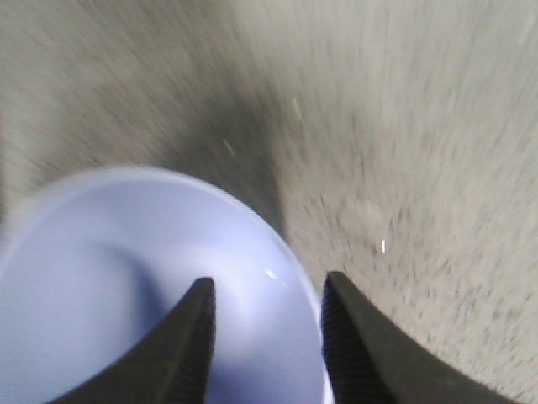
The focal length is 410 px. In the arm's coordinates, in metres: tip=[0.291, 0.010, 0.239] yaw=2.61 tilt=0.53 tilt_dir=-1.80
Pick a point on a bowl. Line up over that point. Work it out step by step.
Bowl: at (152, 295)
Where the gripper would land: (295, 288)
Error right in the picture ≈ -0.088 m
Error up in the picture ≈ -0.006 m
Picture right, in the arm's axes = (cos(yaw), sin(yaw)) = (cos(2.61), sin(2.61)) = (-0.862, 0.507)
Picture up, in the arm's axes = (-sin(yaw), cos(yaw)) = (-0.507, -0.862)
Move = error right × picture right + error up × picture up = -0.088 × (-0.862, 0.507) + (-0.006) × (-0.507, -0.862) = (0.079, -0.039) m
New position = tip + move = (0.291, 0.010) + (0.079, -0.039) = (0.370, -0.029) m
Distance to move = √(0.079² + (-0.039)²) = 0.088 m
Already lined up (within 0.02 m)? 0.088 ≥ 0.02, so no
